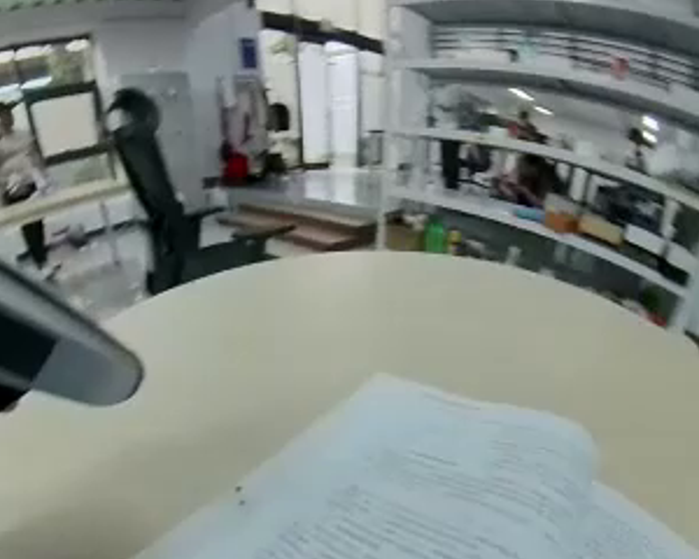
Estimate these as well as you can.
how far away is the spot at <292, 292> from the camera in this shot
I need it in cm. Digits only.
46

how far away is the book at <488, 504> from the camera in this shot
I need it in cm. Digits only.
19

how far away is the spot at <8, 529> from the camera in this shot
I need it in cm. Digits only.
11

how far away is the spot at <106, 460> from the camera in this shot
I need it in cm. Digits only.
17

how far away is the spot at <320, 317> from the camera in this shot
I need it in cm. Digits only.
40

